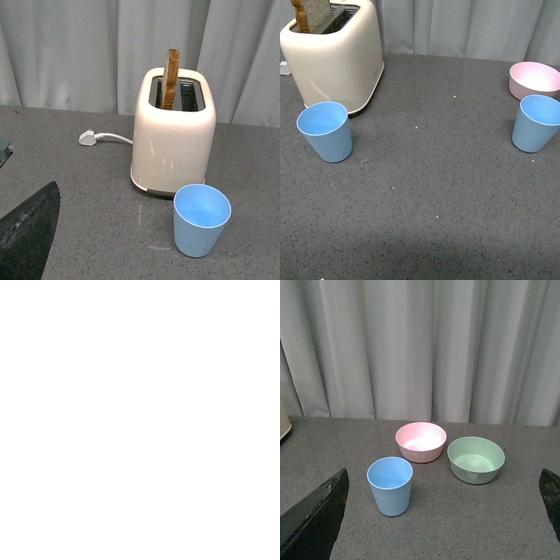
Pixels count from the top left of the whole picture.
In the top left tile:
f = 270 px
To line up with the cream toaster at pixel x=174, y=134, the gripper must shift right.
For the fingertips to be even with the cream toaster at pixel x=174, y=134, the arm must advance 11.0in.
